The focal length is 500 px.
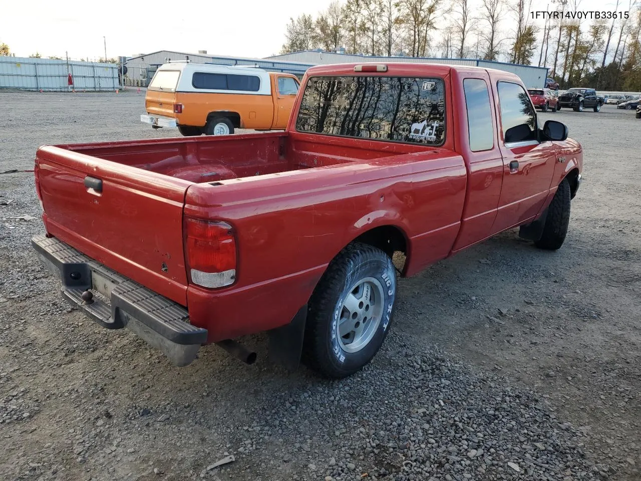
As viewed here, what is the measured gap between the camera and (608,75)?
203ft

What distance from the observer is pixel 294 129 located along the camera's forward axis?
15.6 feet

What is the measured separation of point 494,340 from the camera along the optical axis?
3791mm

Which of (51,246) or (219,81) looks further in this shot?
(219,81)

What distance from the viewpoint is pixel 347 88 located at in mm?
4281

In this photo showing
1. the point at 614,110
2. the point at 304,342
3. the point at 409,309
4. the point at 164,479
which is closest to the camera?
the point at 164,479

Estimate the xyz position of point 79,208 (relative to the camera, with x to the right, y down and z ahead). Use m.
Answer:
(-1.43, -0.19, 2.95)

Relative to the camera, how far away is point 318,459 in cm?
254

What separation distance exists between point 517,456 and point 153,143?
3251 mm

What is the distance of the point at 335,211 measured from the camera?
2689 mm

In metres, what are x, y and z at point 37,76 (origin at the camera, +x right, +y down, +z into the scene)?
(-20.09, -11.60, 35.28)

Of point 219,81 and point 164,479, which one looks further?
point 219,81

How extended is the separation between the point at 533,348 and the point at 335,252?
1.90 metres

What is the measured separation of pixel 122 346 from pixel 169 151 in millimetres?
1543

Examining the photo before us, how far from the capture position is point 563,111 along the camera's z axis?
3606 centimetres

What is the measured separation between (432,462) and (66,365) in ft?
7.65

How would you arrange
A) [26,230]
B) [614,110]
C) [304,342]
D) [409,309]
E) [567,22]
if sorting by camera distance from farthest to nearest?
[567,22] > [614,110] > [26,230] > [409,309] > [304,342]

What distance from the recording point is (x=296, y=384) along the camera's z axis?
314 centimetres

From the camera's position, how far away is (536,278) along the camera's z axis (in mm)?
5035

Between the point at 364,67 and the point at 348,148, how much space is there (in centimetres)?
66

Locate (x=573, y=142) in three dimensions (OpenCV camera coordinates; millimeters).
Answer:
(2917, -1136, 5742)

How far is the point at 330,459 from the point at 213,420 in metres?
0.71
